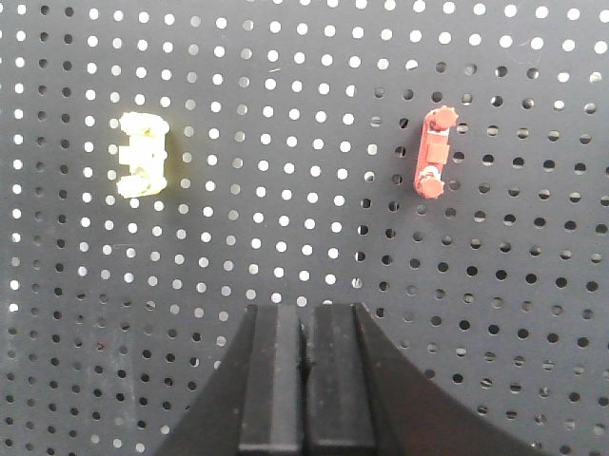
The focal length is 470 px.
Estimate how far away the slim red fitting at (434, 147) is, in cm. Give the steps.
Real span ≈ 4.9 cm
Endpoints: (425, 198), (442, 106)
Span in the image = sqrt((442 - 425)^2 + (198 - 106)^2) = 94 px
Distance = focal length * real span / span in the image = 470 * 4.9 / 94 = 24.5 cm
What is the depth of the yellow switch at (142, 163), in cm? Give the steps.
Real span ≈ 4.9 cm
Endpoints: (141, 195), (145, 113)
Span in the image = sqrt((145 - 141)^2 + (195 - 113)^2) = 82 px
Distance = focal length * real span / span in the image = 470 * 4.9 / 82 = 28.1 cm
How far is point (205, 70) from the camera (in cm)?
28.7
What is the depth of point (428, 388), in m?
0.078
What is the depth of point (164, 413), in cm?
30.8
